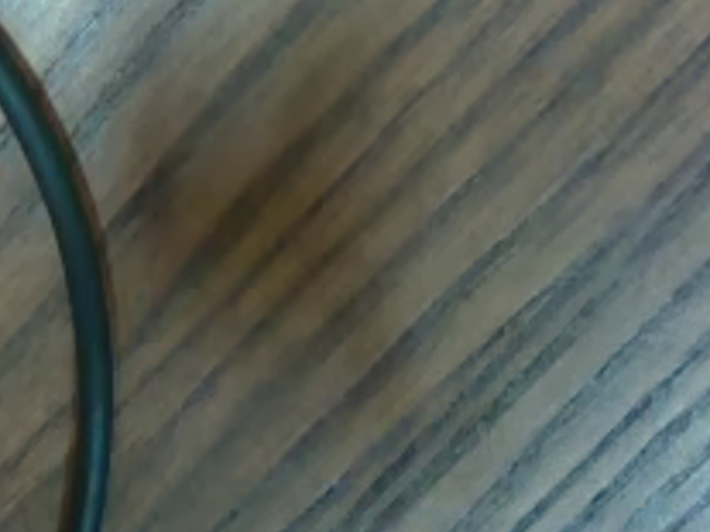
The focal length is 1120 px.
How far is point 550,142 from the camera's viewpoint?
0.123m

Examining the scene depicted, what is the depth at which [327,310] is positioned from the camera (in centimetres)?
12.4

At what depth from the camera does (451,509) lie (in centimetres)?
13.0

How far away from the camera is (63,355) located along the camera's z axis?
12.2cm

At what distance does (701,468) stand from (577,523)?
0.014 metres

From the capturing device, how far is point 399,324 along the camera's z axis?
125 millimetres

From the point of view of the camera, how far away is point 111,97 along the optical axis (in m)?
0.117

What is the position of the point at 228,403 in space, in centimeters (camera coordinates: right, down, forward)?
(-1.4, 1.5, 12.5)

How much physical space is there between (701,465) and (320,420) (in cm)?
4.2

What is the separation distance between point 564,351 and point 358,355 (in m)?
0.022

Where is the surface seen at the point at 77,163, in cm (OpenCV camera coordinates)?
(-3.0, -1.1, 11.8)

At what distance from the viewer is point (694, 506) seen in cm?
13.3

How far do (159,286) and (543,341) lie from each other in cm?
4.2

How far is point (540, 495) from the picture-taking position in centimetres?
13.1

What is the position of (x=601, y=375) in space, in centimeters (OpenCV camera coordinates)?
(2.6, 1.2, 12.9)

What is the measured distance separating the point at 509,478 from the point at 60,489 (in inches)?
2.00

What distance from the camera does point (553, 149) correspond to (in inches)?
4.85
